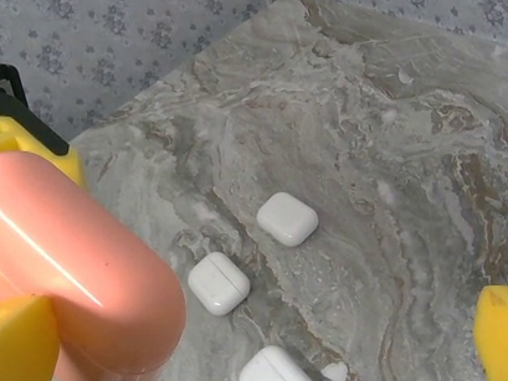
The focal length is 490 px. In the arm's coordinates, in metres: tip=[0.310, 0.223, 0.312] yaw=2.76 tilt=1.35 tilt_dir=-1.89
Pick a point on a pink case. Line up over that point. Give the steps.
Pink case: pixel (34, 235)
Where the gripper would land: below the image
Offset right in the image ≈ -0.040 m
Offset up in the image ≈ 0.010 m
Image right, in the arm's axes = (cos(yaw), sin(yaw)) = (cos(2.76), sin(2.76)) = (-0.928, 0.372)
Image up, in the arm's axes = (-sin(yaw), cos(yaw)) = (-0.372, -0.928)
Move = offset right × image right + offset up × image up = -0.040 × (-0.928, 0.372) + 0.010 × (-0.372, -0.928) = (0.033, -0.024) m
Goal = tip + move = (0.310, 0.223) + (0.033, -0.024) = (0.343, 0.199) m
Distance to move = √(0.033² + (-0.024)²) = 0.041 m
Already lined up (within 0.02 m)? 0.041 ≥ 0.02, so no
